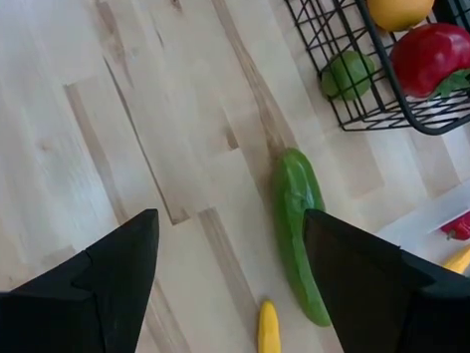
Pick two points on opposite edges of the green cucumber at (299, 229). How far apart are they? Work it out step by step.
Actual size ≈ 15.0 cm
Edge pixels: (296, 149), (304, 313)
Size in pixels = √((304 - 296)² + (313 - 149)²) = 164 px
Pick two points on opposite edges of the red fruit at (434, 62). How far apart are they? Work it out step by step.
Actual size ≈ 5.8 cm
Edge pixels: (430, 24), (437, 88)
Size in pixels = √((437 - 430)² + (88 - 24)²) = 64 px
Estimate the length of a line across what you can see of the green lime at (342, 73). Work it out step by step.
Actual size ≈ 3.9 cm
Edge pixels: (324, 71), (367, 78)
Size in pixels = √((367 - 324)² + (78 - 71)²) = 44 px
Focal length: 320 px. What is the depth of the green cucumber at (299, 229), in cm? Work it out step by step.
Distance from the camera = focal length · actual size / size in pixels = 320 · 15.0 / 164 = 29.3 cm
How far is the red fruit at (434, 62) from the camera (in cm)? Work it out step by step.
Distance from the camera = focal length · actual size / size in pixels = 320 · 5.8 / 64 = 29.0 cm
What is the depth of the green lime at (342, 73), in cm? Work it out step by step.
Distance from the camera = focal length · actual size / size in pixels = 320 · 3.9 / 44 = 28.4 cm
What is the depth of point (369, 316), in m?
0.073
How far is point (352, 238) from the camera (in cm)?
8.3
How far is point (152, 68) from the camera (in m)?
0.306
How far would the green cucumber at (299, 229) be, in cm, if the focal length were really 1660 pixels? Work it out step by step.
Distance from the camera = focal length · actual size / size in pixels = 1660 · 15.0 / 164 = 151.8 cm
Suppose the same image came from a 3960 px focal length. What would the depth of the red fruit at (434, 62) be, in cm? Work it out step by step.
Distance from the camera = focal length · actual size / size in pixels = 3960 · 5.8 / 64 = 358.9 cm
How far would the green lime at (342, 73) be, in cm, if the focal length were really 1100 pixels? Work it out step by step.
Distance from the camera = focal length · actual size / size in pixels = 1100 · 3.9 / 44 = 97.5 cm
